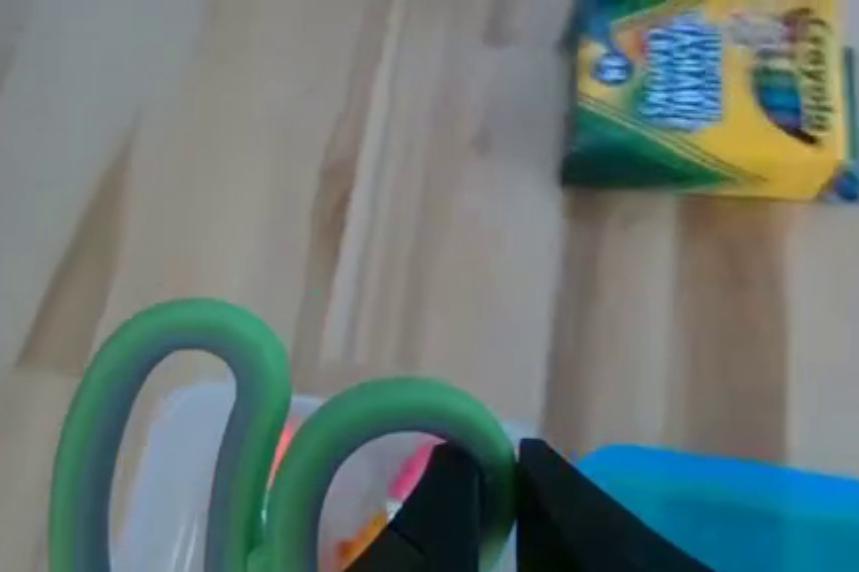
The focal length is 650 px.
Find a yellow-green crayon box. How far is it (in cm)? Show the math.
Pixel: (708, 112)
Edge pixels: (574, 99), (848, 99)
Apparent size = 848 - 574 = 274 px
Physical size ≈ 10.0 cm
Distance = focal length * physical size / apparent size = 650 * 10.0 / 274 = 23.7 cm
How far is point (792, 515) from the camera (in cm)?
22.4
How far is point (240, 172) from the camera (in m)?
0.285
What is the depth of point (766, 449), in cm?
23.3
